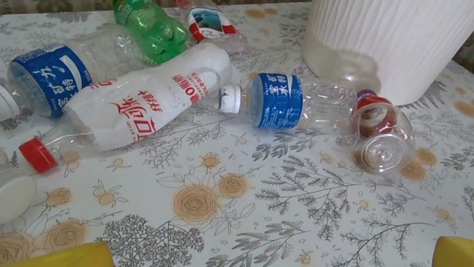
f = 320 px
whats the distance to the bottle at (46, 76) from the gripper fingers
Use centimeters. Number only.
30.1

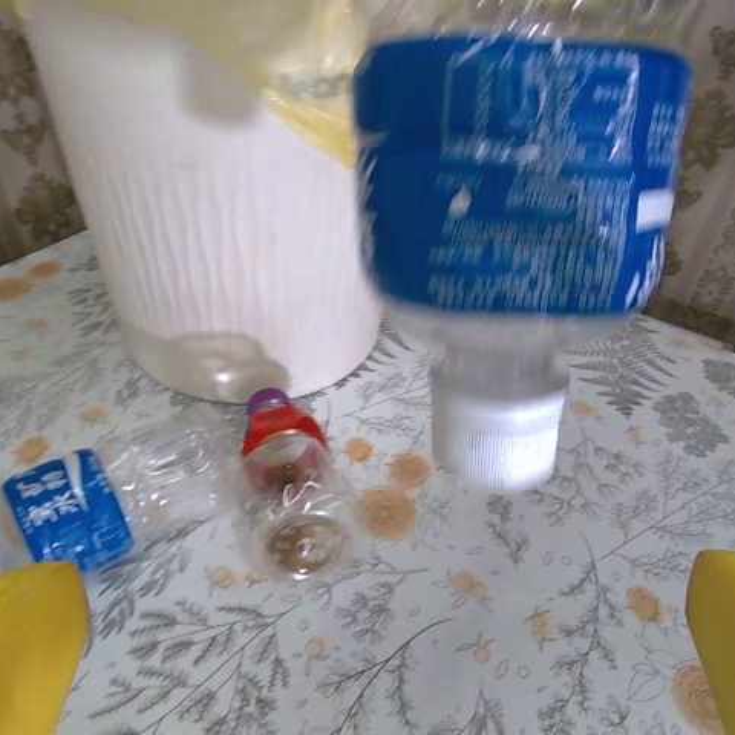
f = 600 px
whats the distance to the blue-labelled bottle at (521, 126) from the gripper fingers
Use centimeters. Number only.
7.7

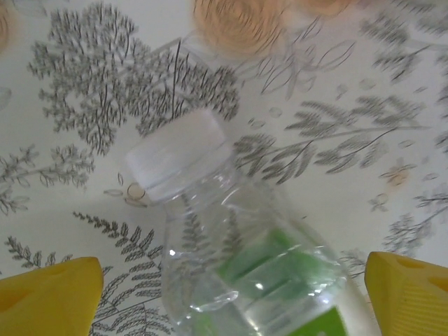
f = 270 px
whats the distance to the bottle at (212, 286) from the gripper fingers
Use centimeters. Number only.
2.9

